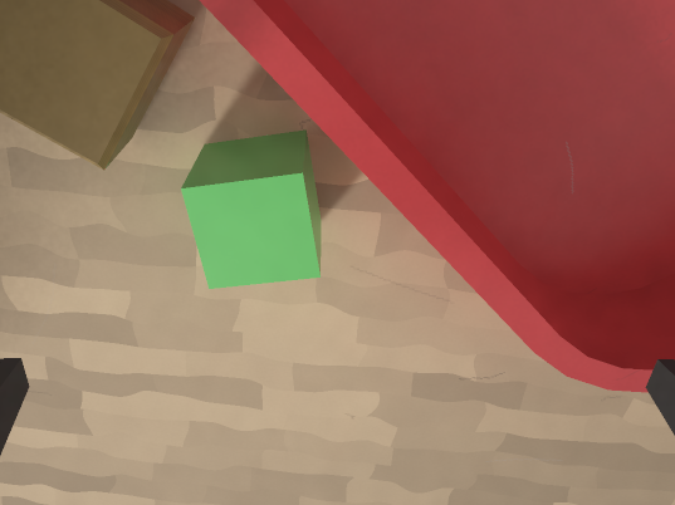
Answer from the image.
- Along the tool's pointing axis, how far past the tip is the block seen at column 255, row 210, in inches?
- 1.1 inches.
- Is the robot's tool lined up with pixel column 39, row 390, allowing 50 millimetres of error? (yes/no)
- No.
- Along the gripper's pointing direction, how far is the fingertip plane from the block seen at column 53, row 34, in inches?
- 1.4 inches.
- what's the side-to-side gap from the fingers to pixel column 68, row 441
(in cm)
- Left 8.1 centimetres.
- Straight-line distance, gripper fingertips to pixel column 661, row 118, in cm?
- 9.0 centimetres.
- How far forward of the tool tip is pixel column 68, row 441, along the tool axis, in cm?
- 5.6 centimetres.
